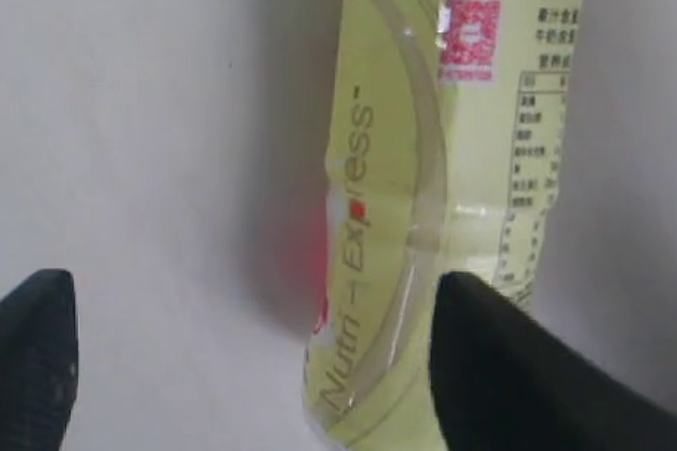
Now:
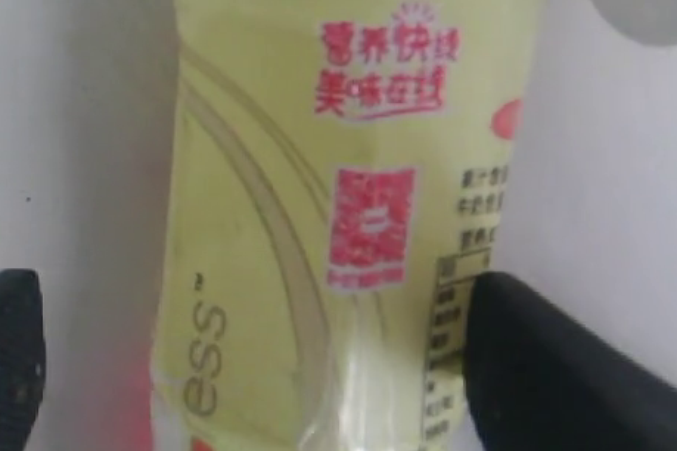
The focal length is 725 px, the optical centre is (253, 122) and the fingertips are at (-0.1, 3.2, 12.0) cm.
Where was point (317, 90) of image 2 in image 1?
out of view
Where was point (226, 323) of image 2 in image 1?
[372, 116]
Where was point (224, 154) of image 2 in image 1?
[370, 2]
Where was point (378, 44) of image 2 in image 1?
out of view
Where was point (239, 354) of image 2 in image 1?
[380, 134]
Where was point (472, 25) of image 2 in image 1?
out of view
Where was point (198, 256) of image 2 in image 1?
[355, 73]
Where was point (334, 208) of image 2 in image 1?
[442, 25]
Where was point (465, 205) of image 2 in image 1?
[541, 34]
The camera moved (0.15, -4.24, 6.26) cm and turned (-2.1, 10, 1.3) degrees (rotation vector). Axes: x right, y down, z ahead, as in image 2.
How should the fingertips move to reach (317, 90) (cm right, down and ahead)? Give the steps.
Same point in image 1: out of view, so can't triangulate
Depth ≈ 10.8 cm
Right of the camera = (x - centre x) * depth / focal length = (317 - 253) * 10.8 / 725 = 1.0 cm
Down from the camera = (y - centre y) * depth / focal length = (90 - 122) * 10.8 / 725 = -0.5 cm
Offset = (right, down, depth) - fingertips = (1.0, -0.5, 10.8) - (-0.1, 3.2, 12.0) = (1.1, -3.7, -1.2) cm
Is that point where the fingertips would close? no
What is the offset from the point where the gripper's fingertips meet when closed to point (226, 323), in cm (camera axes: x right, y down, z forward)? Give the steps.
Same point in image 1: (372, 116)
Lens distortion: small
Without the rotation = (372, 116) rotated by (2.1, -10, -1.3) degrees = (244, 88)
Shift in y = 88 - 323 = -235 px
Pixels from centre = 88 - 122 = -34 px
Depth = (focal length * move down - pixels from centre * move ahead) / shift = (725 * (-4.24) - (-34) * 6.26) / (-235) = (-3074 - (-212.84)) / (-235) = -2861.16 / (-235) = 12.2 cm
Right of the camera = (x - centre x) * depth / focal length = (226 - 253) * 12.2 / 725 = -0.5 cm
Down from the camera = (y - centre y) * depth / focal length = (323 - 122) * 12.2 / 725 = 3.4 cm
Offset = (right, down, depth) - fingertips = (-0.5, 3.4, 12.2) - (-0.1, 3.2, 12.0) = (-0.4, 0.2, 0.2) cm
Is that point where the fingertips would close? yes
